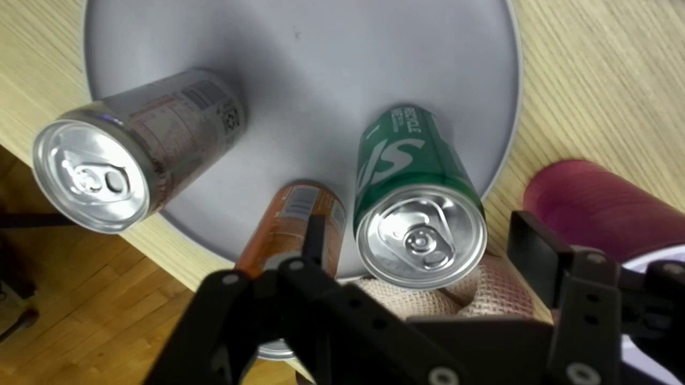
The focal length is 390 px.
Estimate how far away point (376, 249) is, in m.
0.164
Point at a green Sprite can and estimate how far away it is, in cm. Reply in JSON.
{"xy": [419, 155], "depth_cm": 17.1}
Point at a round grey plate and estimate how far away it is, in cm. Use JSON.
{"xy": [374, 54], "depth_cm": 23.0}
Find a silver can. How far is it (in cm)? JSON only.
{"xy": [182, 122], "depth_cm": 19.0}
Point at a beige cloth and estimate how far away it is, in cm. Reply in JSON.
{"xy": [497, 288], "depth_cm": 24.3}
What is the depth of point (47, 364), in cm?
163.2
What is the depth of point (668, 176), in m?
0.247
